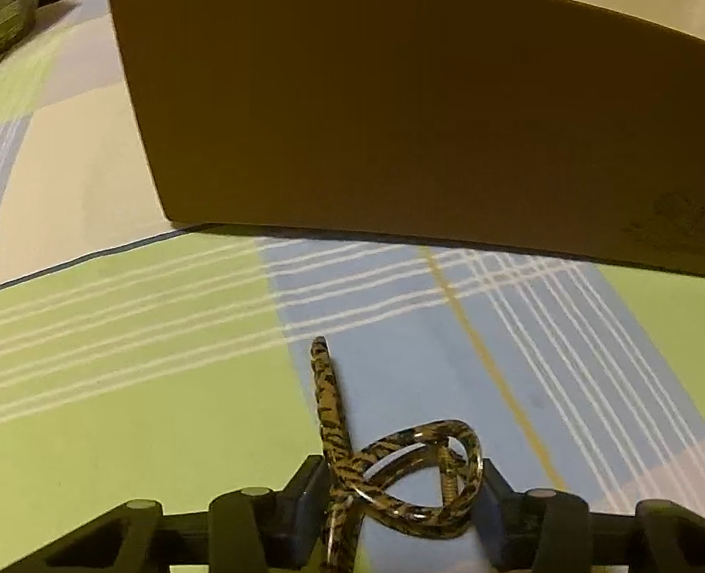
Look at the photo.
Question: distance camera point (294, 297)
Measure in centimeters.
Answer: 22.3

Question: camera to point (105, 243) distance pls
Measure in centimeters.
Answer: 24.4

Question: Let me know whether point (82, 497) is farther from the camera than 40 centimetres. Return a boolean.
Answer: False

Question: Tell me whether point (595, 448) is closer to the camera than point (291, 245). Return a boolean.
Answer: True

Question: At what distance from the camera does point (365, 313) appear? Measure in centimeters.
Answer: 21.8

